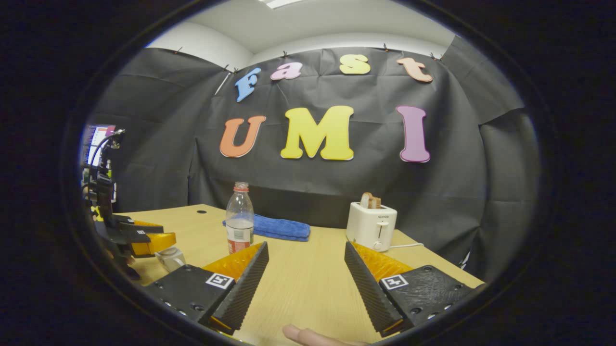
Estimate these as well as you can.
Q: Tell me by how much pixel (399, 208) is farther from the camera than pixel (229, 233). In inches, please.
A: 11.1 in
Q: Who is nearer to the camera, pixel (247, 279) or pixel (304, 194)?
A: Pixel (247, 279)
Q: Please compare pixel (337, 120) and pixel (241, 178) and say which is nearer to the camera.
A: Pixel (337, 120)
